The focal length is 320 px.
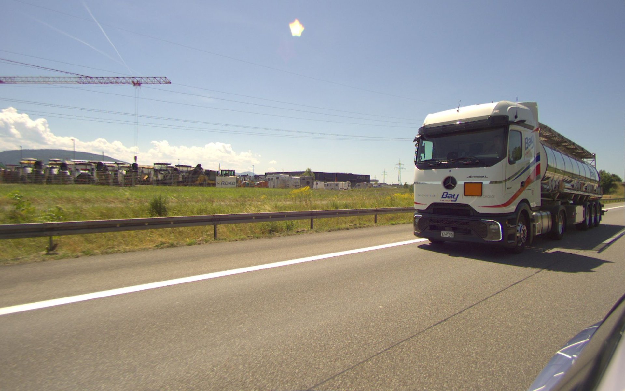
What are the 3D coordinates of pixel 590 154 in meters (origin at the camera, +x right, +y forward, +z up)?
(14.48, 16.60, 1.86)

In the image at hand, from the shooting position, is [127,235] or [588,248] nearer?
[588,248]

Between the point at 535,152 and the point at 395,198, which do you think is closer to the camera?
the point at 535,152

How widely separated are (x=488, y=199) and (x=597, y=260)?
249 centimetres

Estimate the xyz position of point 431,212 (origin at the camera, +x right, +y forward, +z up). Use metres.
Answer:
(3.31, 8.71, -0.53)

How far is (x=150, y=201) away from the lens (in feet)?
40.8

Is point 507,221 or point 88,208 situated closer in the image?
point 507,221

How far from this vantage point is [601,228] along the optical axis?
13430mm

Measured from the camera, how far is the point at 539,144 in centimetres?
997

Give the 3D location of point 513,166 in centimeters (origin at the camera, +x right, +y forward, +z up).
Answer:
(482, 758, 58)

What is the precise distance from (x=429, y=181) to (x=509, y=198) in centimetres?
194

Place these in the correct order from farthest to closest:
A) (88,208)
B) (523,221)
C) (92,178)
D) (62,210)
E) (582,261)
1. (92,178)
2. (88,208)
3. (62,210)
4. (523,221)
5. (582,261)

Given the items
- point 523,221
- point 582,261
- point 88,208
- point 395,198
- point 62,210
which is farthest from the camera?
point 395,198

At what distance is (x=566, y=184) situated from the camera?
10.9 meters

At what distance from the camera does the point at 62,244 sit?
9.09 m

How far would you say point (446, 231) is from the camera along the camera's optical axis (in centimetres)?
835

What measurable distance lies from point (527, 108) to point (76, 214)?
545 inches

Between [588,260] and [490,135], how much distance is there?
3.94 meters

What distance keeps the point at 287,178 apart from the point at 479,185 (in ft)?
184

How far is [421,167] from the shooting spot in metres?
9.11

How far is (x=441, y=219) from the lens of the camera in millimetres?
8687

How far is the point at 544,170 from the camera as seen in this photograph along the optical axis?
9169mm

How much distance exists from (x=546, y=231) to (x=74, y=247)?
45.2 feet
